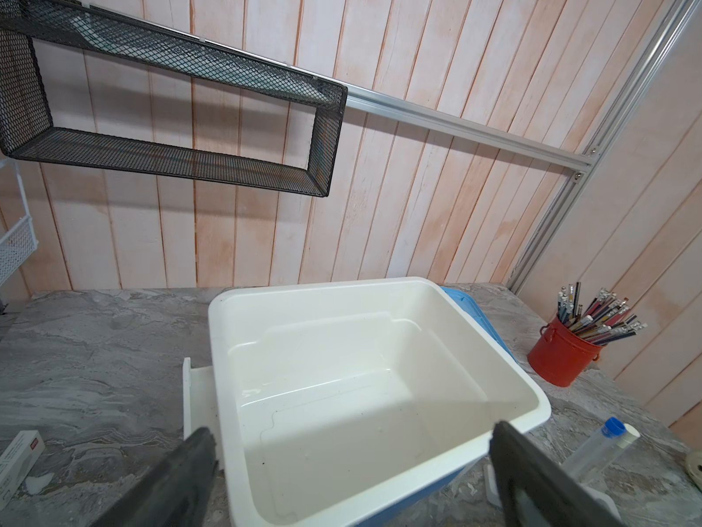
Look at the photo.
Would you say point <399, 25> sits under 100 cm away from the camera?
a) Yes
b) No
a
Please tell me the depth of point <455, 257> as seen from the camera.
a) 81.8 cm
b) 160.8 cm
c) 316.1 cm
a
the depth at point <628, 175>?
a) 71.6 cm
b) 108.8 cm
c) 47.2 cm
a
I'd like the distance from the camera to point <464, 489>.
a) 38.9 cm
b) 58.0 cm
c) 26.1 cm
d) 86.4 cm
a
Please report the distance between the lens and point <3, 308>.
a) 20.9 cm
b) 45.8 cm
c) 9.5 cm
b
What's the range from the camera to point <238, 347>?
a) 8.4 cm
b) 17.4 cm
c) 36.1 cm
c
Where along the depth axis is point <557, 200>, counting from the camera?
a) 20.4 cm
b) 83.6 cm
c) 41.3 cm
b
